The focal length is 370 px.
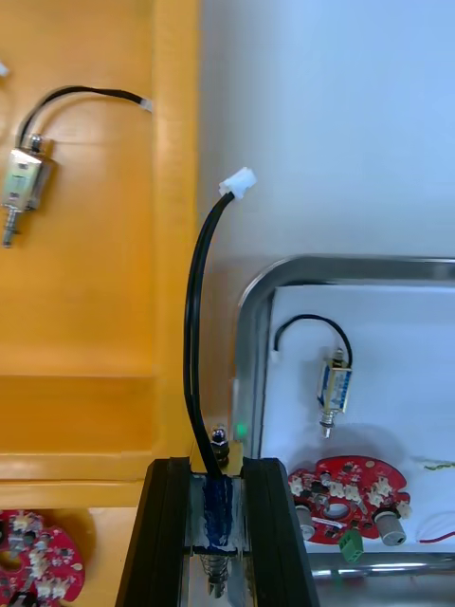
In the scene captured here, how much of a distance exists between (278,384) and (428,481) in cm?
13.8

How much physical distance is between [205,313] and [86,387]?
3.29 inches

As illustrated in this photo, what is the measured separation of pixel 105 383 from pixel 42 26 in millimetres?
192

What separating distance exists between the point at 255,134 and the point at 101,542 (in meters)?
0.288

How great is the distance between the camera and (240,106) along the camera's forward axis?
0.197 meters

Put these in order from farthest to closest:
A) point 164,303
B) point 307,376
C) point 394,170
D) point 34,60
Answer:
point 307,376 > point 394,170 > point 34,60 > point 164,303

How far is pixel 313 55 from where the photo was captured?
0.193 meters

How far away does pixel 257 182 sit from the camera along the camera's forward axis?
0.208m

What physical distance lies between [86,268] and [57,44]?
114 millimetres

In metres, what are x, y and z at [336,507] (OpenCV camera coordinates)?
(0.084, 0.152, 0.262)

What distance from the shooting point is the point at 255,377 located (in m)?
0.225

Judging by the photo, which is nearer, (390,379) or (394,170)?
(394,170)

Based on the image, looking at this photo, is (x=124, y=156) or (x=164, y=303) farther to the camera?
(x=124, y=156)

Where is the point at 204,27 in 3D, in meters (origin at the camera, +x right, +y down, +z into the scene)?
(-0.007, -0.136, 0.187)

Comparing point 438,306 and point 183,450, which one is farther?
point 438,306

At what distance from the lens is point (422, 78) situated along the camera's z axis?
0.199 meters

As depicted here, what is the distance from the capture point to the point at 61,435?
0.592 ft

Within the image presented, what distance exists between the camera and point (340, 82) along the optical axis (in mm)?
197

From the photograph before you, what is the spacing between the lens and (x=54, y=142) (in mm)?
195

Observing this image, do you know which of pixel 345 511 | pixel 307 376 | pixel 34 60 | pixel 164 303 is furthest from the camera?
pixel 345 511

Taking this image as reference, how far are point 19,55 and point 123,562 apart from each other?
12.76 inches

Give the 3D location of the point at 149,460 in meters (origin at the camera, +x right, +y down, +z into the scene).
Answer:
(-0.032, 0.077, 0.173)

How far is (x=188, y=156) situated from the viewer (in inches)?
5.51
